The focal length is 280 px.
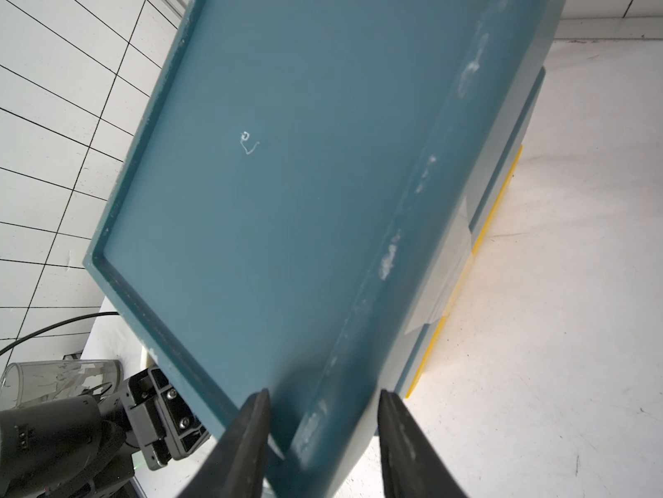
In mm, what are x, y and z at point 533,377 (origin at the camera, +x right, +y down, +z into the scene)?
(171, 102, 242)

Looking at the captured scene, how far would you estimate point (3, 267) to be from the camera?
1.525 ft

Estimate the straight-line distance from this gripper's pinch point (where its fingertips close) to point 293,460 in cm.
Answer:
1.8

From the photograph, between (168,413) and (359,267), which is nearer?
(359,267)

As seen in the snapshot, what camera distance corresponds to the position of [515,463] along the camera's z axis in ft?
0.775

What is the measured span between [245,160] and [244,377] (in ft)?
0.283

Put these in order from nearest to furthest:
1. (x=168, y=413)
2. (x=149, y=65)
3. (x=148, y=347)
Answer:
(x=148, y=347) → (x=168, y=413) → (x=149, y=65)

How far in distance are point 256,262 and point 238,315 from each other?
2.2 centimetres

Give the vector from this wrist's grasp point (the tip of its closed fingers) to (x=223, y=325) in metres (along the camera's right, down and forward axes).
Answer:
(-0.045, -0.020, 0.023)

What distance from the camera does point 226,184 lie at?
0.129 metres

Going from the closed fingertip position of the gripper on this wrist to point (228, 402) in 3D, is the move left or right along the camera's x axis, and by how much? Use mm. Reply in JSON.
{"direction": "left", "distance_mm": 39}

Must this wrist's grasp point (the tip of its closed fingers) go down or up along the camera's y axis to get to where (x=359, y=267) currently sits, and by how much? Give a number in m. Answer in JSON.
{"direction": "up", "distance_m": 0.045}

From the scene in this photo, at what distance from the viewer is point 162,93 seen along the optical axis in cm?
16.1

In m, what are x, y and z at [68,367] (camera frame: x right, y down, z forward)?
(-0.431, 0.182, 0.443)

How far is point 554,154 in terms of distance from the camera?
0.871ft

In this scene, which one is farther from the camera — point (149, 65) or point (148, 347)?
point (149, 65)

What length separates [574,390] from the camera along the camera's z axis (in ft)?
0.754

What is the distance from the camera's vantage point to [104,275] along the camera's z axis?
162mm

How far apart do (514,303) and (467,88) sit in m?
0.238

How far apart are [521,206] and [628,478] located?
0.206 metres

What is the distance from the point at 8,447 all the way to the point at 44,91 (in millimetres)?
511

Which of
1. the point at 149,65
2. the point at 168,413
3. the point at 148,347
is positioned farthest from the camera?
the point at 149,65

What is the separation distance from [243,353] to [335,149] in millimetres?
82

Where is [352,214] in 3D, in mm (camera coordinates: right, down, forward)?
(7, -11, 97)

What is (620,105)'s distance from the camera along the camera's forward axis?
25.2 centimetres

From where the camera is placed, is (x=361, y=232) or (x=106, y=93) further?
(x=106, y=93)

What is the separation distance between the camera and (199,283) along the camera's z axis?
12.9 centimetres
